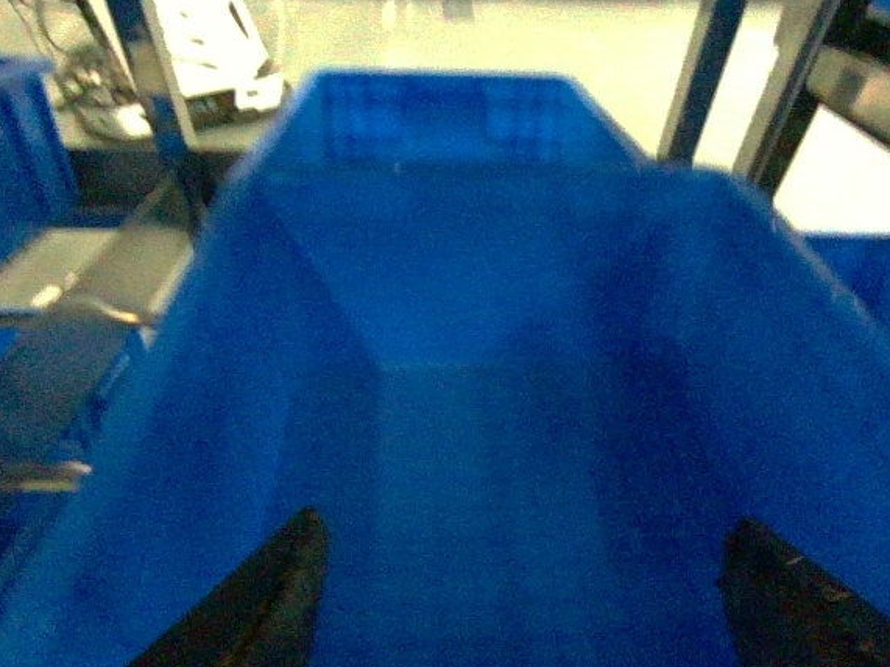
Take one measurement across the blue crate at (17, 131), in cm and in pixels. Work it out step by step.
Real size ≈ 20.3 cm
Edge pixels: (17, 61), (17, 248)
Apparent size = 248 - 61 = 187 px
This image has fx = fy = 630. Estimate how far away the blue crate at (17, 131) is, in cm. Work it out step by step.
Depth = focal length · real size / apparent size = 630 · 20.3 / 187 = 68.4 cm
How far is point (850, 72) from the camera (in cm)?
67.2
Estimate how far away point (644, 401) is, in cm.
48.4
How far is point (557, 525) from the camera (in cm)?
40.6
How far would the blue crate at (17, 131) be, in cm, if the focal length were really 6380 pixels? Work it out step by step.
Depth = focal length · real size / apparent size = 6380 · 20.3 / 187 = 692.6 cm
